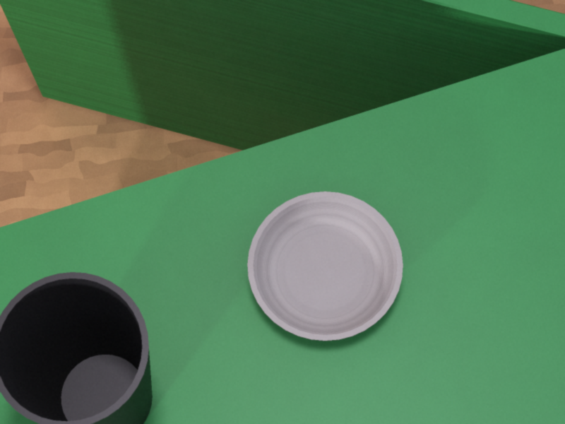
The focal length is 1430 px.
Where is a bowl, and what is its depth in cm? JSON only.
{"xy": [325, 266], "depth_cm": 76.6}
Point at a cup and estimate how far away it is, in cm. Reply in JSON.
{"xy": [75, 352], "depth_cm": 73.9}
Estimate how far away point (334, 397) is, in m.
0.747
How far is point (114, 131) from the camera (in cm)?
115.7
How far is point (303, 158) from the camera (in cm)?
79.1
